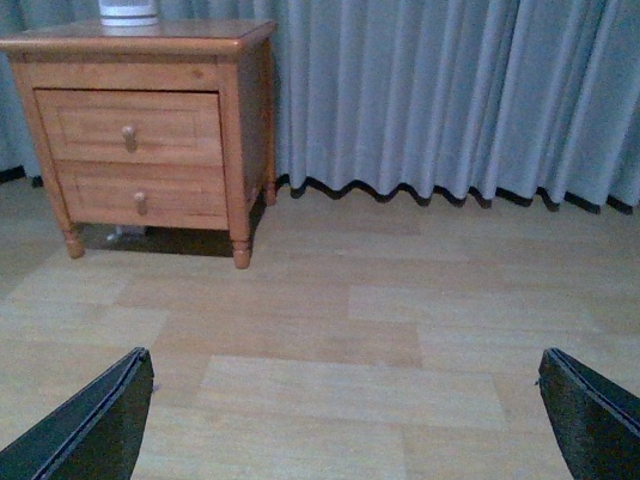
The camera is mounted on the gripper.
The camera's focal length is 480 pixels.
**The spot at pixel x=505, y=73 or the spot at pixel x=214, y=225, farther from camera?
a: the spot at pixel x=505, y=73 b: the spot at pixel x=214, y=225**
a

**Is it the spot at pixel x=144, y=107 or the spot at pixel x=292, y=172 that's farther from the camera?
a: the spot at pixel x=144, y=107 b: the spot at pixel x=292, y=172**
b

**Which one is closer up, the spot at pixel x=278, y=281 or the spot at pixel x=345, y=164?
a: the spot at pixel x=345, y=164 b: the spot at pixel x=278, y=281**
b

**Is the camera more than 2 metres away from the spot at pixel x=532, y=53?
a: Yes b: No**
b

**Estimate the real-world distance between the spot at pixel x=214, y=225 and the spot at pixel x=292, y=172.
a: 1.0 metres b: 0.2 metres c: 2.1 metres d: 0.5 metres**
d

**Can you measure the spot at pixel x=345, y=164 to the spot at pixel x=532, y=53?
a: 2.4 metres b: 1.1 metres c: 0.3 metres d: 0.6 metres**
d

